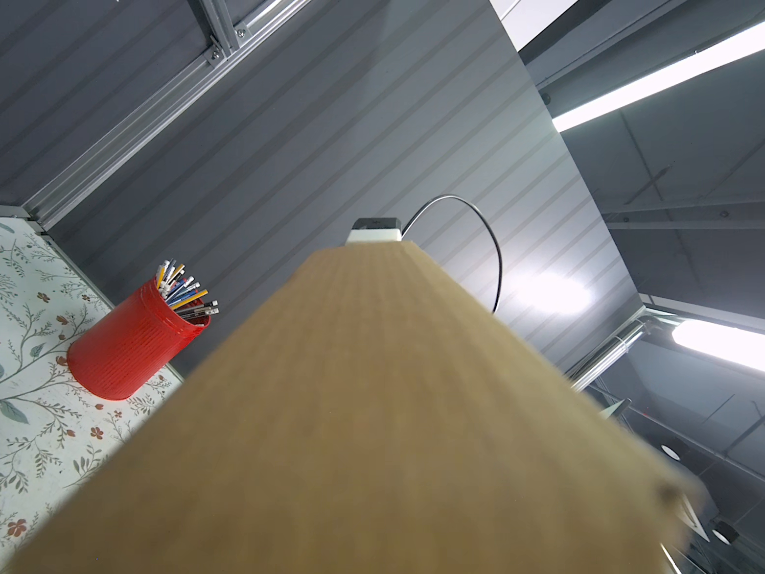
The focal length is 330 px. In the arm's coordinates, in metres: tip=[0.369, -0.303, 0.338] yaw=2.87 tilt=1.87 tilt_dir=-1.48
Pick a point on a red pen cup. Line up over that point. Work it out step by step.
Red pen cup: pixel (139, 335)
Going straight down, the gripper lands: below the image
Offset right in the image: about -0.187 m
Offset up in the image: about 0.348 m
Image right, in the arm's axes = (cos(yaw), sin(yaw)) = (cos(2.87), sin(2.87)) = (-0.963, 0.268)
Image up, in the arm's axes = (-sin(yaw), cos(yaw)) = (-0.268, -0.963)
Move = offset right * image right + offset up * image up = -0.187 * (-0.963, 0.268) + 0.348 * (-0.268, -0.963) = (0.087, -0.385) m
Goal = tip + move = (0.369, -0.303) + (0.087, -0.385) = (0.456, -0.688) m
Length of the move = sqrt(0.087^2 + (-0.385)^2) = 0.395 m
Already lined up (within 0.02 m)? 0.395 >= 0.02, so no
